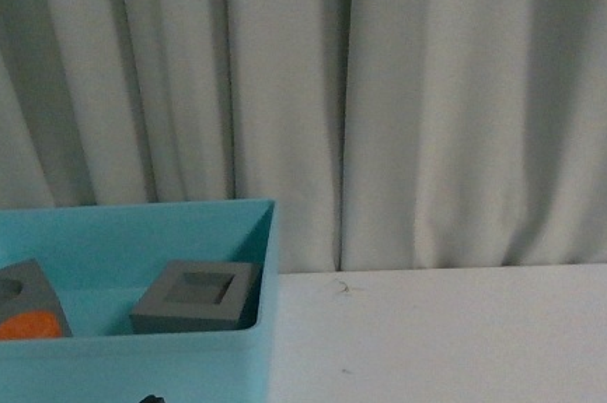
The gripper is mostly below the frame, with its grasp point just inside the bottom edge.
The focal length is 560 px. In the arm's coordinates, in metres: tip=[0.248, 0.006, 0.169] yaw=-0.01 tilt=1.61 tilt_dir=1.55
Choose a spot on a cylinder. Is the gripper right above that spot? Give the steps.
Cylinder: pixel (27, 328)
Spot straight below the gripper: below the image
Offset right in the image ≈ -0.249 m
Offset up in the image ≈ 0.293 m
Image right, in the arm's axes = (cos(yaw), sin(yaw)) = (cos(-0.01), sin(-0.01)) = (1.000, -0.010)
Image up, in the arm's axes = (-sin(yaw), cos(yaw)) = (0.010, 1.000)
Move = offset right · image right + offset up · image up = -0.249 · (1.000, -0.010) + 0.293 · (0.010, 1.000) = (-0.246, 0.295) m
Goal = tip + move = (0.248, 0.006) + (-0.246, 0.295) = (0.002, 0.301) m
Length of the move = √((-0.246)² + 0.295²) = 0.384 m
Lined up (within 0.02 m)? 0.384 ≥ 0.02, so no
